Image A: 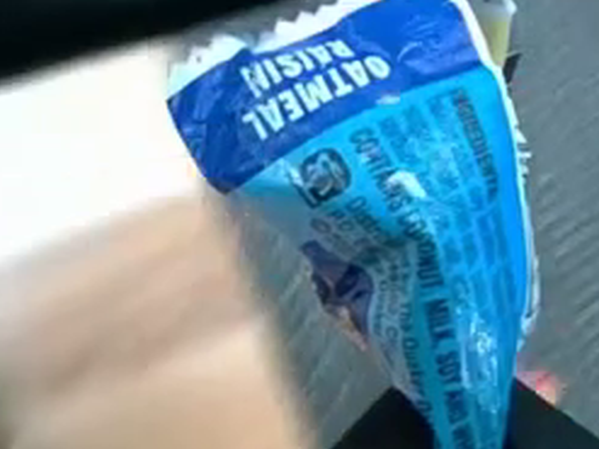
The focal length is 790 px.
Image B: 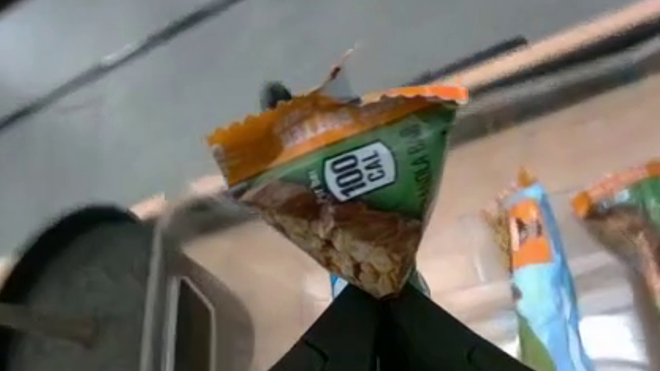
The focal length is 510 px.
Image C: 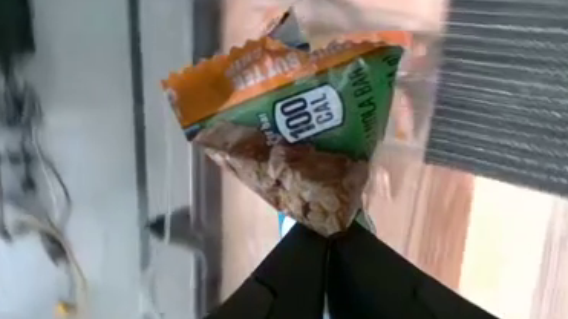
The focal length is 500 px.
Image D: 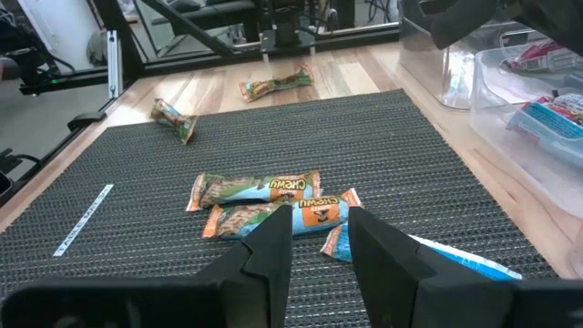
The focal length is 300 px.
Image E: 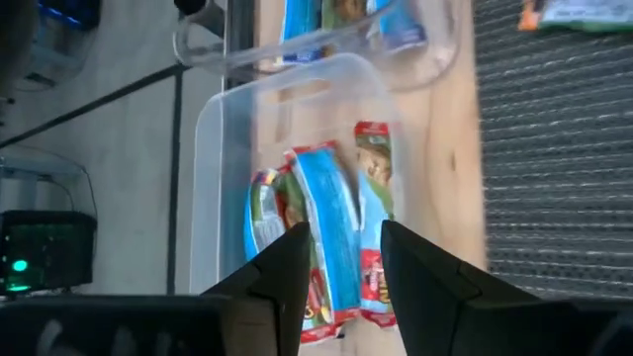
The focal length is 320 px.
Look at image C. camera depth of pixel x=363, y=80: 8.4 cm
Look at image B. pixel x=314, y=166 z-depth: 8.6 cm
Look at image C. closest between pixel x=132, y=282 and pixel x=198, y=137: pixel x=198, y=137
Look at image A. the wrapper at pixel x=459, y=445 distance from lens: 7.6 cm
